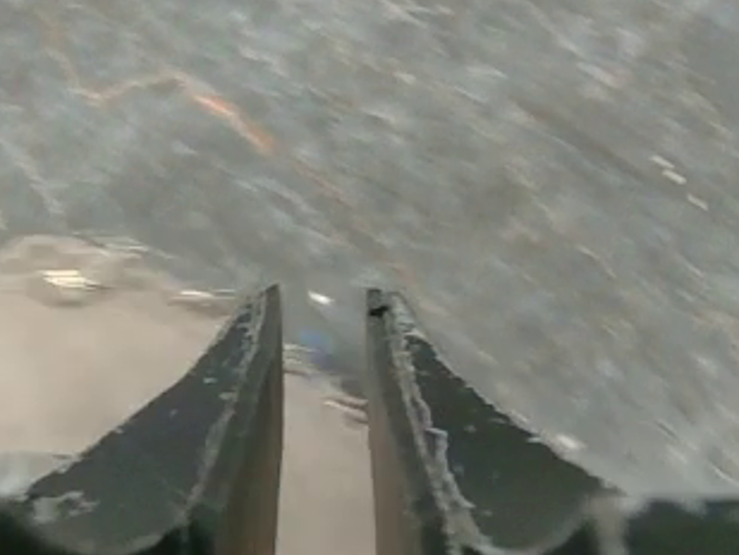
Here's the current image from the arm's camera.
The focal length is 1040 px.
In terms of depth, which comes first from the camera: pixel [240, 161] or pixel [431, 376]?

pixel [431, 376]

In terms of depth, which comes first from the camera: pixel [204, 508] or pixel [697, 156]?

pixel [204, 508]

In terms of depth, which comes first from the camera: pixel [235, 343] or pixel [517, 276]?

pixel [235, 343]

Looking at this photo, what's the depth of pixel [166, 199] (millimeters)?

427mm

